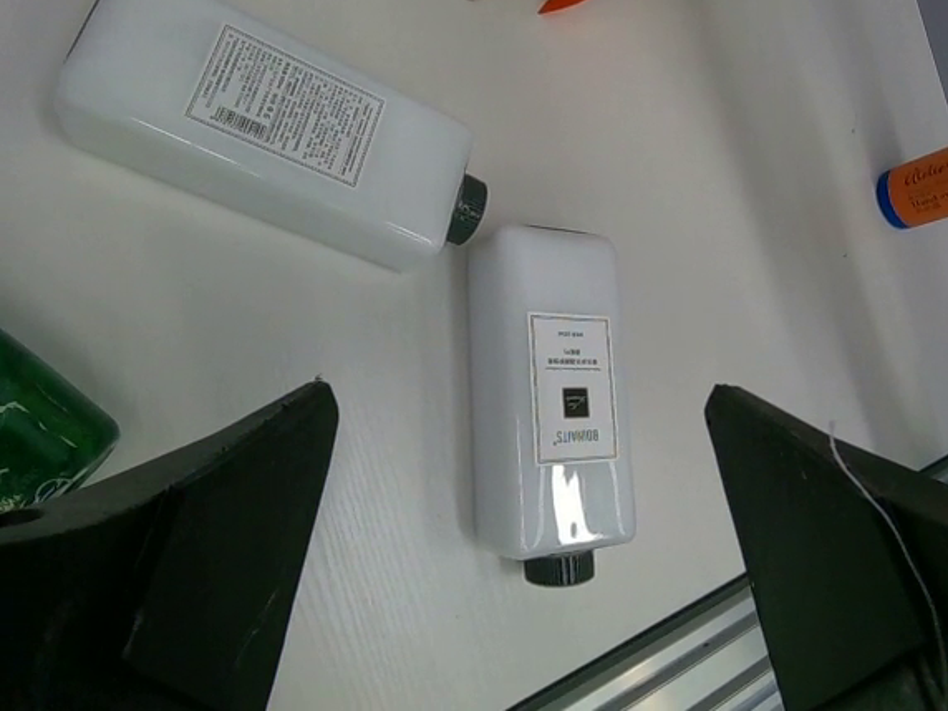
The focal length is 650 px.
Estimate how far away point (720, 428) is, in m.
0.145
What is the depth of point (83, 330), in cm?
26.5
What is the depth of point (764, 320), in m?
0.466
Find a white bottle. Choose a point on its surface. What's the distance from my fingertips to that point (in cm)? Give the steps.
Where the fingertips would meet: pixel (524, 403), depth ≈ 14.9 cm
White bottle: pixel (551, 380), depth ≈ 31.8 cm
Forward = object depth − fingertip depth = 31.8 − 14.9 = 16.9 cm
Right of the fingertips ≈ 1.1 cm
Down from the fingertips ≈ 1.1 cm
Straight-line distance = √(forward² + right² + down²) = √(16.9² + 1.1² + 1.1²) = 17.0 cm
